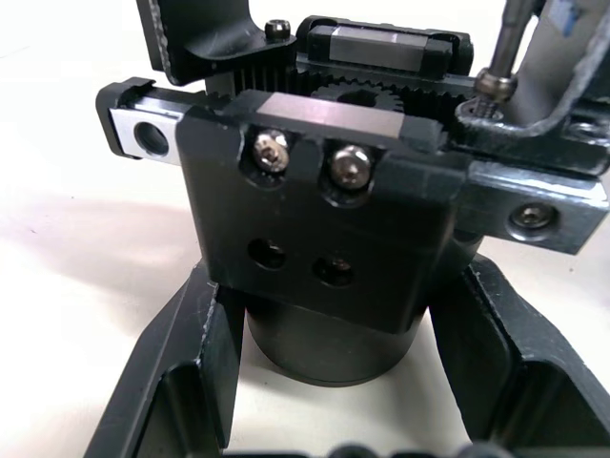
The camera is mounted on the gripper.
Camera-to-pixel column 350, row 193 range in centimeters? Format: JSON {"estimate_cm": 5.1}
Can you tell how far pixel column 462, row 351 is from the camera in centimeters? Format: JSON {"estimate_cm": 7.0}
Estimate the camera's range to pixel column 497, row 433. (Unit: centimeters) Format: JSON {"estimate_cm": 6.4}
Checking: how far is pixel column 405, row 280 from my camera right now in centimeters? Format: JSON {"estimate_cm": 5.3}
What distance separates pixel column 220, row 181 from the camera in centimeters? Format: JSON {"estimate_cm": 5.3}
Straight-line distance, pixel column 497, row 433 to pixel column 405, row 280 in centimeters? Format: JSON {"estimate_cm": 3.6}
Say the depth of pixel column 572, row 287. (Unit: centimeters) Format: JSON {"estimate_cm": 11.2}
